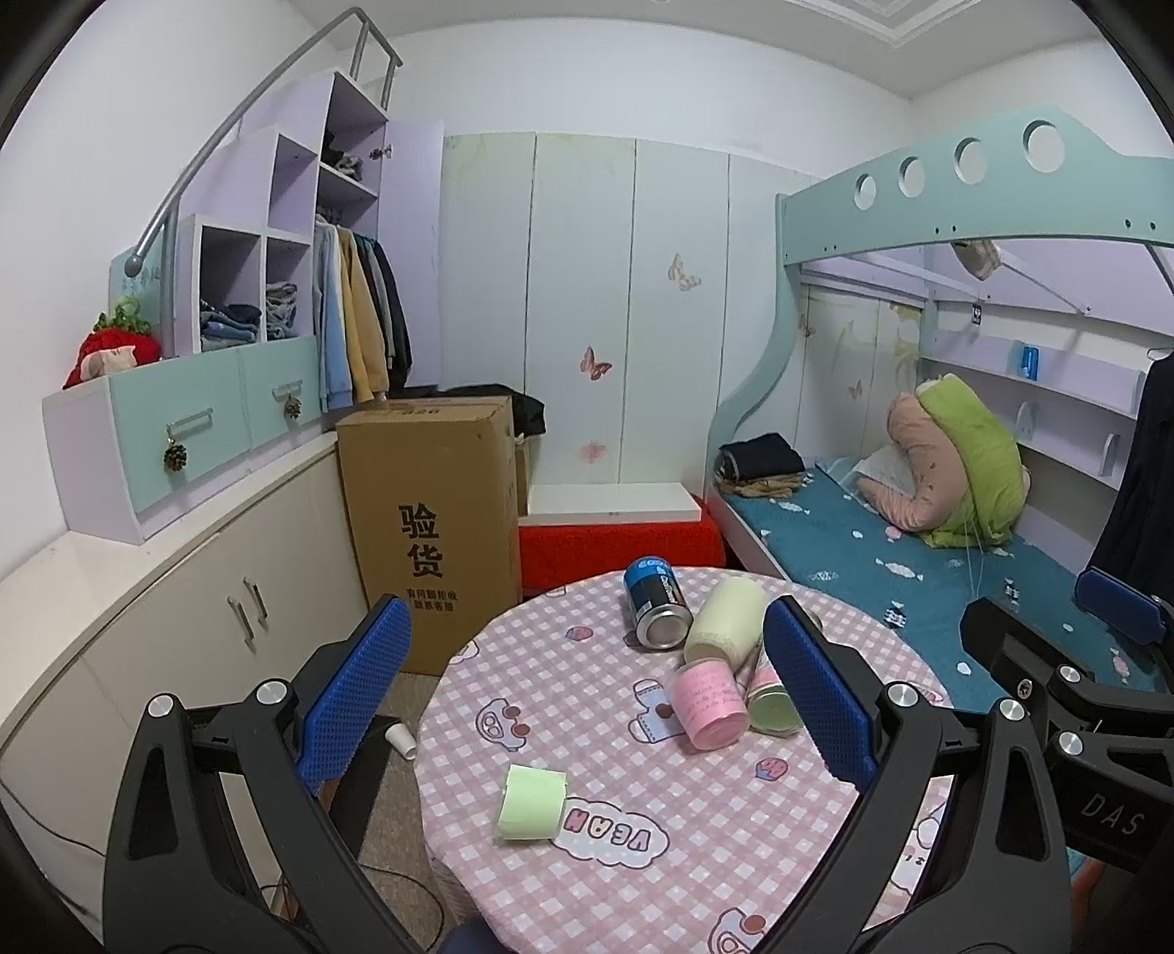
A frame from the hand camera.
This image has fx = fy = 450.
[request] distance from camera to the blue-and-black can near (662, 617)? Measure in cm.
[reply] 45.8
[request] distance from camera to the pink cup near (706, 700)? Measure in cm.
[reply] 33.8
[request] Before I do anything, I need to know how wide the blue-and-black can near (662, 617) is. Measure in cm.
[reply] 5.7
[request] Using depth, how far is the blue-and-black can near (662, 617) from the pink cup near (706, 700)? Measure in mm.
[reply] 128
